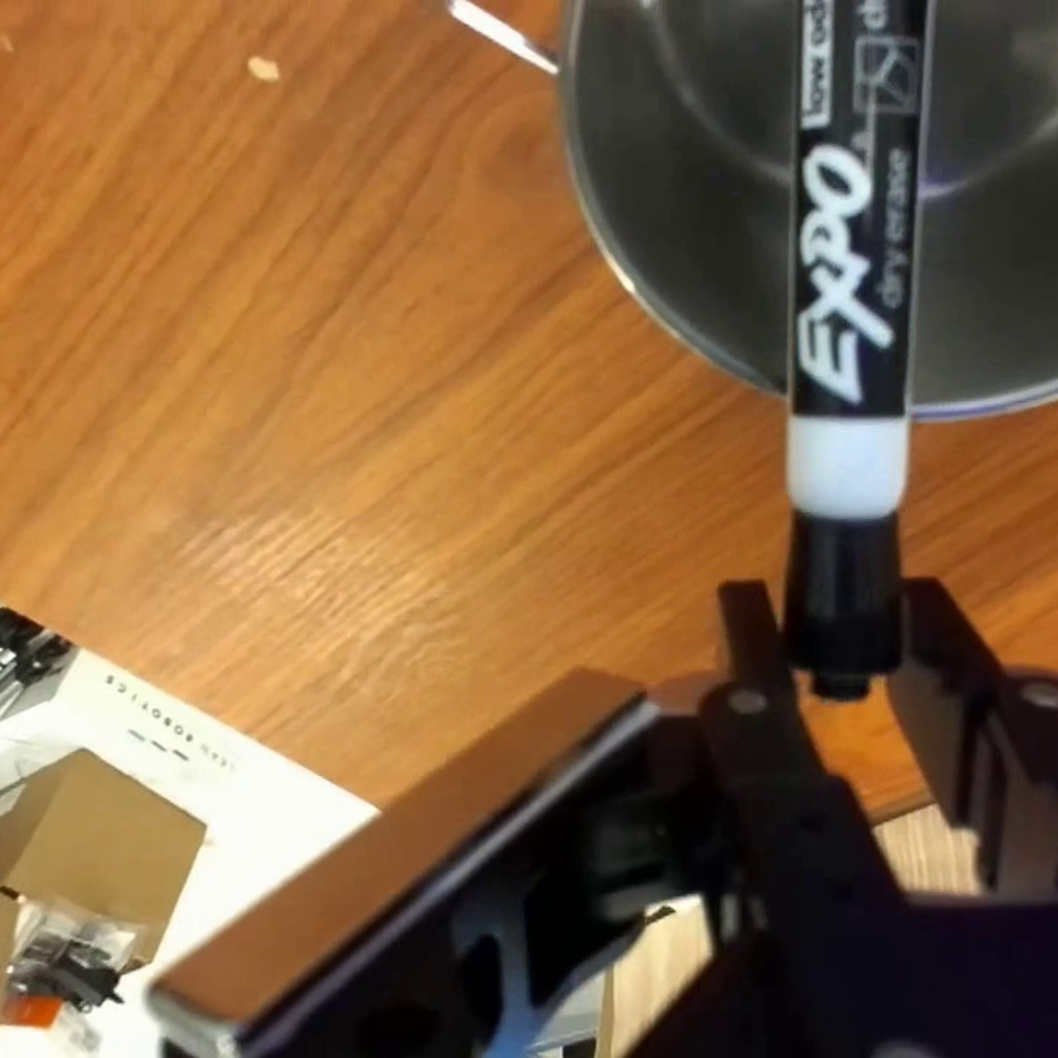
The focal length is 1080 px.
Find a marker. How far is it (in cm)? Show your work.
Pixel: (851, 512)
Opposite edges: (791, 346), (908, 351)
Size in pixels = √((908 - 791)² + (351 - 346)²) = 117 px
Actual size ≈ 1.5 cm
Depth = focal length × actual size / size in pixels = 1080 × 1.5 / 117 = 13.8 cm
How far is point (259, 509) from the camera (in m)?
0.27
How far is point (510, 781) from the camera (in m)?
0.11
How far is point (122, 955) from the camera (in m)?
1.37
